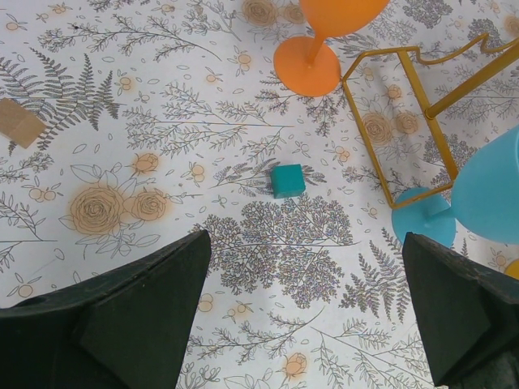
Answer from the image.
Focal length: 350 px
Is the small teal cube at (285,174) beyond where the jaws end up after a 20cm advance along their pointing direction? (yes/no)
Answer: no
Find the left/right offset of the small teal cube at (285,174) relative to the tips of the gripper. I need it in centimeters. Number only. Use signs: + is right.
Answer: -2.0
